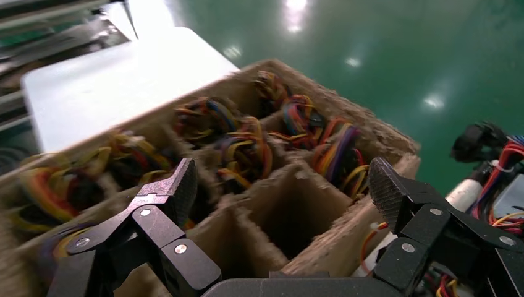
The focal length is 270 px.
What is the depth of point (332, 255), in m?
0.238
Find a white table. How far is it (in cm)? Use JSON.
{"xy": [118, 80], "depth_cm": 83.6}
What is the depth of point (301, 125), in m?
0.337
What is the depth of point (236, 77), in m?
0.404
